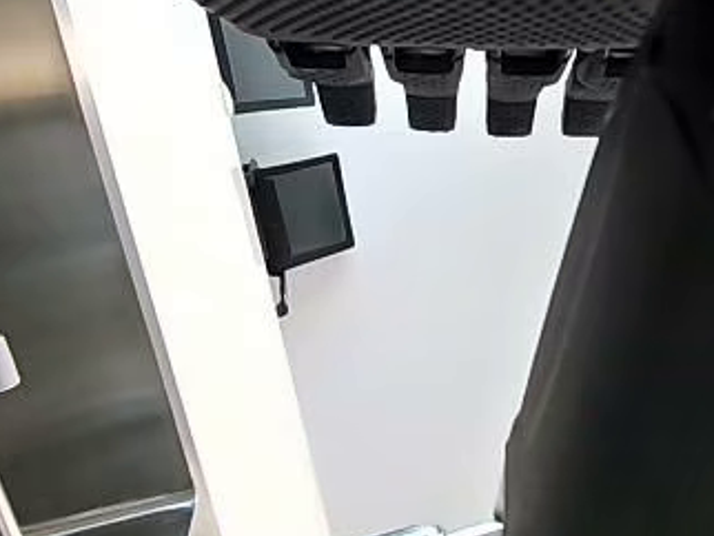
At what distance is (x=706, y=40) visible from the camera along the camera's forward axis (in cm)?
4.4

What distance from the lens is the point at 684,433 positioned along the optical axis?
4.9 cm

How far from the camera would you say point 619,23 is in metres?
0.065

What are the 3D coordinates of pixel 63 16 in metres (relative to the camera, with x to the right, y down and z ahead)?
(-0.138, -0.122, 0.344)

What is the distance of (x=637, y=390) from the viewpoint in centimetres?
5.1

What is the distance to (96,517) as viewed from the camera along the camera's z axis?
14.94 inches

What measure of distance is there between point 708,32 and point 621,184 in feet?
0.043

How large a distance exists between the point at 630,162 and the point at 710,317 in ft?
0.045

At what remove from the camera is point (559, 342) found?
6.0 cm

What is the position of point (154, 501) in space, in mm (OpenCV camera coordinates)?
(-105, 125, 387)

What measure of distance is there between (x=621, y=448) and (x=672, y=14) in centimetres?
3.6

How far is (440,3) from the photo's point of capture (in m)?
0.071

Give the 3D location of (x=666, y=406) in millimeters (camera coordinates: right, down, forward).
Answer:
(25, 11, 49)

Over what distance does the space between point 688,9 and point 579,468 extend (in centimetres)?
4.0

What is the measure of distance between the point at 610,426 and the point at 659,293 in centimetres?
1.3

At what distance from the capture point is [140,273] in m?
0.361

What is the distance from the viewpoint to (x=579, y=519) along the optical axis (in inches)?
2.27
